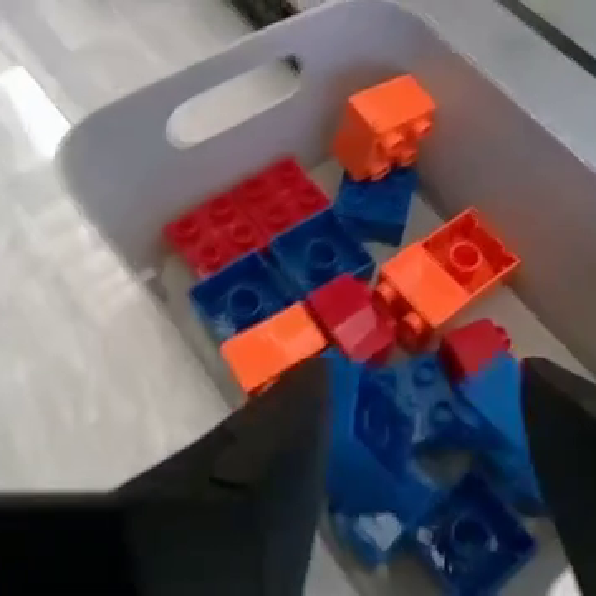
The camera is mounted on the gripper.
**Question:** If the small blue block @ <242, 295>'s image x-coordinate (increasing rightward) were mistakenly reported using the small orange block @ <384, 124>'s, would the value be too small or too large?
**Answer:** Too large.

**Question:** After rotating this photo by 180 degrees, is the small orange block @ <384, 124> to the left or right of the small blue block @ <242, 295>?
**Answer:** Left.

